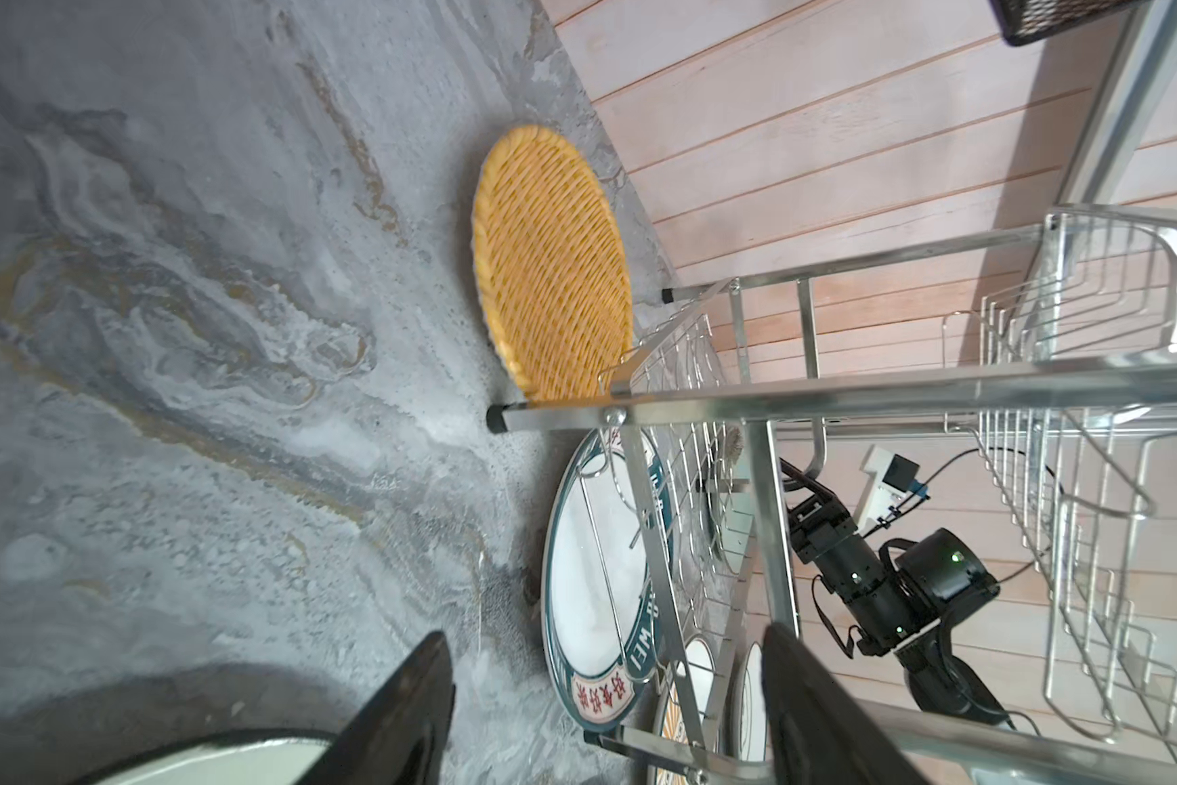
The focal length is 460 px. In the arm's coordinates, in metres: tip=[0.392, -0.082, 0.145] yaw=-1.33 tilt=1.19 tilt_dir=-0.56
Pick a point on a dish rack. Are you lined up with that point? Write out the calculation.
Dish rack: pixel (1118, 393)
Where the gripper would land if it went straight down: (262, 599)
Offset right in the picture ≈ 0.117 m
Offset up in the picture ≈ 0.061 m
Picture right, in the arm's axes = (cos(yaw), sin(yaw)) = (cos(-1.33), sin(-1.33)) = (0.238, -0.971)
Picture up, in the arm's axes = (-sin(yaw), cos(yaw)) = (0.971, 0.238)
Move = offset right × picture right + offset up × picture up = 0.117 × (0.238, -0.971) + 0.061 × (0.971, 0.238) = (0.087, -0.099) m
New position = tip + move = (0.392, -0.082) + (0.087, -0.099) = (0.479, -0.181) m
Length of the move = √(0.087² + (-0.099)²) = 0.132 m
Lined up (within 0.02 m)? 0.132 ≥ 0.02, so no
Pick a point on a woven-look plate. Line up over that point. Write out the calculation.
Woven-look plate: pixel (549, 250)
Where the gripper would land if it went straight down: (262, 599)
Offset right in the picture ≈ 0.133 m
Offset up in the picture ≈ 0.185 m
Picture right, in the arm's axes = (cos(yaw), sin(yaw)) = (cos(-1.33), sin(-1.33)) = (0.238, -0.971)
Picture up, in the arm's axes = (-sin(yaw), cos(yaw)) = (0.971, 0.238)
Move = offset right × picture right + offset up × picture up = 0.133 × (0.238, -0.971) + 0.185 × (0.971, 0.238) = (0.211, -0.085) m
New position = tip + move = (0.392, -0.082) + (0.211, -0.085) = (0.603, -0.167) m
Length of the move = √(0.211² + (-0.085)²) = 0.227 m
Lined up already (within 0.02 m)? 0.227 ≥ 0.02, so no
